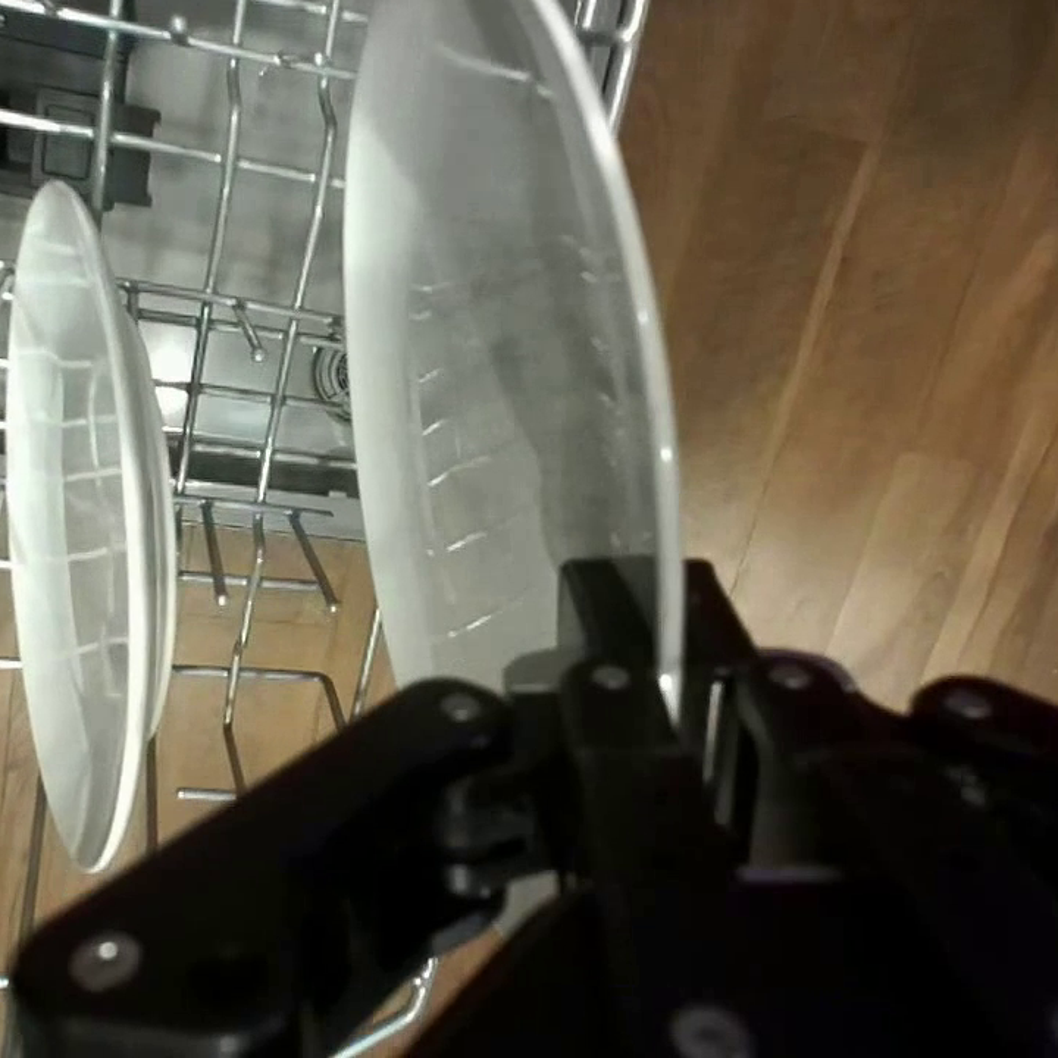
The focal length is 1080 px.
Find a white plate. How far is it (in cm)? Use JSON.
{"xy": [87, 457], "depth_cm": 32.4}
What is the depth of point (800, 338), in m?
1.130
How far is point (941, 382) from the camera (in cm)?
119.2
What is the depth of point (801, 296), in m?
1.112
